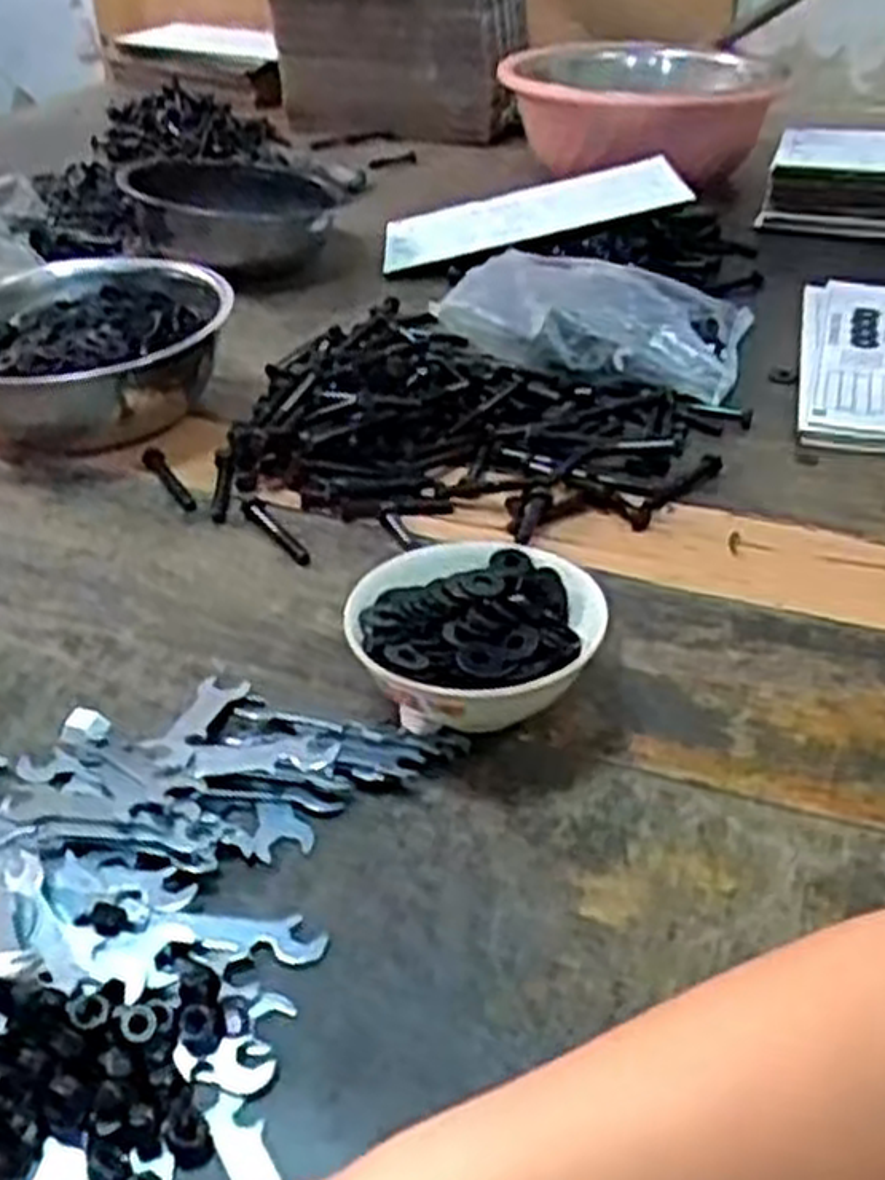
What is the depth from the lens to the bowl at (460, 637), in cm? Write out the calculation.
Edges: (344, 634), (606, 634)
Actual size parallel to the image plane ≈ 14.5 cm
Size in the image = 606 - 344 = 262 px
Focal length ≈ 1170 px
Distance = focal length × actual size / size in the image = 1170 × 14.5 / 262 = 64.8 cm
